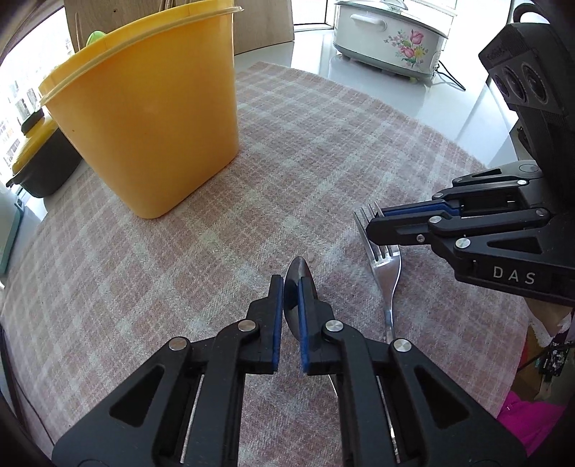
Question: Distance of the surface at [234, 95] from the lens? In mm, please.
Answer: It's 145 mm away.

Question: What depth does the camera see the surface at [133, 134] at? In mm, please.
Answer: Estimated at 95 mm.

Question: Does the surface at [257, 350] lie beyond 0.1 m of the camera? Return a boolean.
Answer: False

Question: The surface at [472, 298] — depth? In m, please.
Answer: That's 0.130 m.

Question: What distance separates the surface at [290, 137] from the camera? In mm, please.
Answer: 215 mm.

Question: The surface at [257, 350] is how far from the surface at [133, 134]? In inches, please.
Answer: Estimated: 5.0 in.

